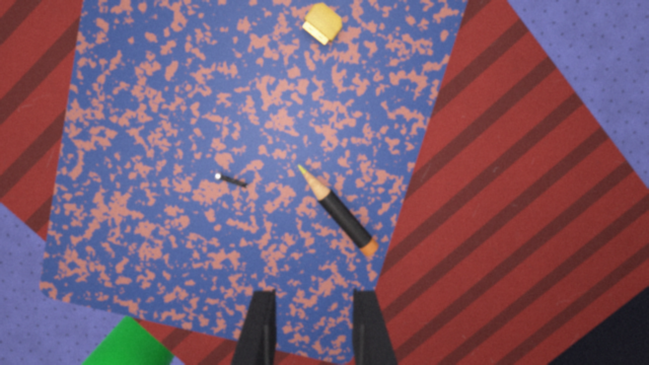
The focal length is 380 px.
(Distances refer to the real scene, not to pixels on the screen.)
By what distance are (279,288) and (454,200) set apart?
214 millimetres

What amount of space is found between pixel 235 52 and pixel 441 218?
0.274 m

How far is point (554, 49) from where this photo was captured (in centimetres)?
117.4

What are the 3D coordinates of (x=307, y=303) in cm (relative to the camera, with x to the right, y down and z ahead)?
(-1.9, 13.5, 42.2)

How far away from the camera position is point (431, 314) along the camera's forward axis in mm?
431

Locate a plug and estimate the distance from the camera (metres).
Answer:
(322, 23), 0.357 metres

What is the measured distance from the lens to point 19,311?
4.192ft

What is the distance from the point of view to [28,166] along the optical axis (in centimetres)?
38.6

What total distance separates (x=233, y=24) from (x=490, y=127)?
0.278 metres

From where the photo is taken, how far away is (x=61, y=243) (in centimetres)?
40.0

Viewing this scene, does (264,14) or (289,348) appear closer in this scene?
(264,14)

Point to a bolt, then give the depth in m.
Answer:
(230, 179), 0.386 m

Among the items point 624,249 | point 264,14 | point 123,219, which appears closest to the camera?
point 264,14

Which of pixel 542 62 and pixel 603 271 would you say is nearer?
pixel 542 62

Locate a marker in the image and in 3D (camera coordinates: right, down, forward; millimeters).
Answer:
(342, 215), at (18, 34, 384)

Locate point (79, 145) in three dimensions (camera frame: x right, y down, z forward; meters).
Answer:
(-0.247, -0.037, 0.382)

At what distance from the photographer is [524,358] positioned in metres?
0.445

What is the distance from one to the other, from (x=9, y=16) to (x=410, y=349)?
537 mm

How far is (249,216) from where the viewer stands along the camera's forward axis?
1.315 feet

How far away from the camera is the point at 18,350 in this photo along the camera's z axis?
130.4cm
